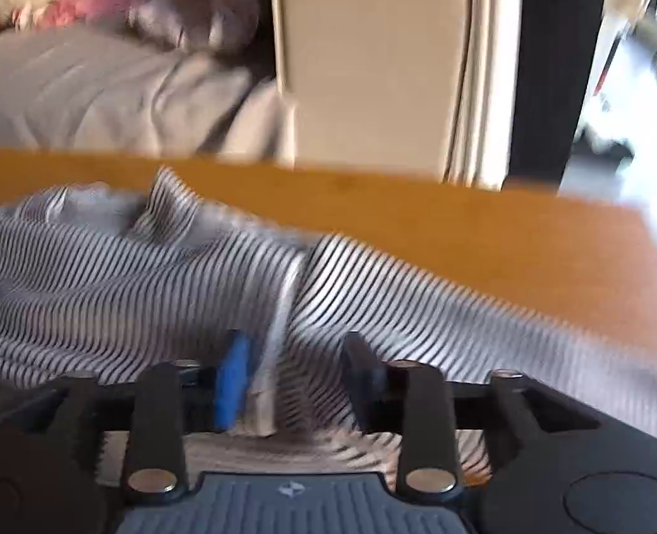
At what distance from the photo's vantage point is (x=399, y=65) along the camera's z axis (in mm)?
515

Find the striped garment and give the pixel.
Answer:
(66,284)

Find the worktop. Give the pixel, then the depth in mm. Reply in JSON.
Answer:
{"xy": [476, 233], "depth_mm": 262}

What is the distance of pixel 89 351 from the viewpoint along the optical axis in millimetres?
160

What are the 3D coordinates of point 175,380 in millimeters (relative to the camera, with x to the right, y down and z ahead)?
(-29, 22, 85)

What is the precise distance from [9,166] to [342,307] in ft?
1.089

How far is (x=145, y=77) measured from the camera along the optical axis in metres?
0.625

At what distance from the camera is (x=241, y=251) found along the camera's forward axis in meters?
0.168

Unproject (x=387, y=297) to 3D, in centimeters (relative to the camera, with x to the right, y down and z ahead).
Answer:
(2.1, 1.1, 16.2)

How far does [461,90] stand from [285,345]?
1.570 feet

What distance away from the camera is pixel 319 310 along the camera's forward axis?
0.517 ft

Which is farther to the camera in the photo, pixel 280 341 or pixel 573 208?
pixel 573 208

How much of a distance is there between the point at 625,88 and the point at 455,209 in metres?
2.228

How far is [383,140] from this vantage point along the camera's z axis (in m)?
0.591

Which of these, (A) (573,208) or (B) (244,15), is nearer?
(A) (573,208)

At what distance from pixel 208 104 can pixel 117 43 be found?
30.7 cm

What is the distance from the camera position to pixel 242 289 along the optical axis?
160 millimetres

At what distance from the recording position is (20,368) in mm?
147
